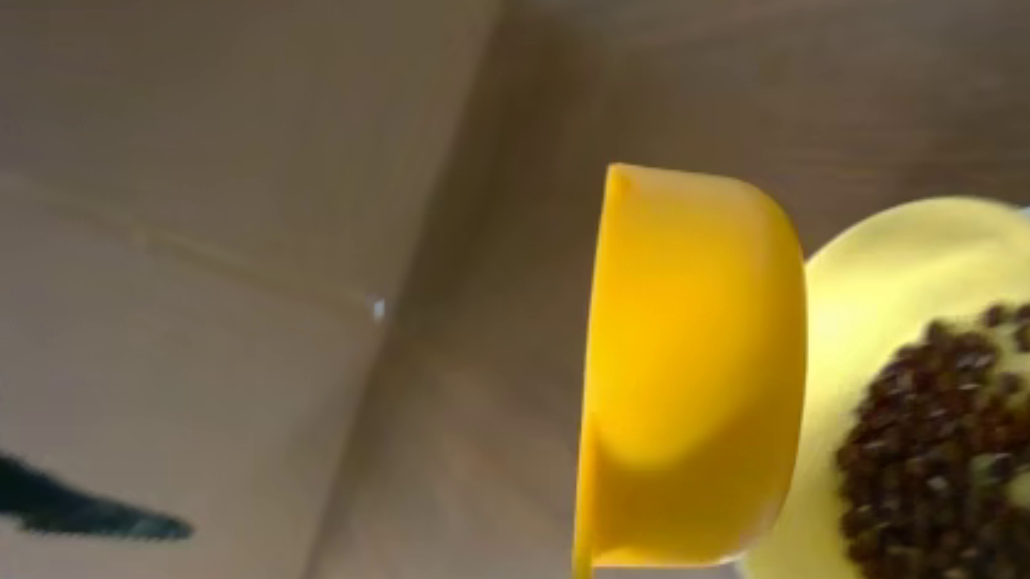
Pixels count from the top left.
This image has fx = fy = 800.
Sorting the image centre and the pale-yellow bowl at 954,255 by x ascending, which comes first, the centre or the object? The centre.
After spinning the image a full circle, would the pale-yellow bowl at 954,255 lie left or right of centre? Right.
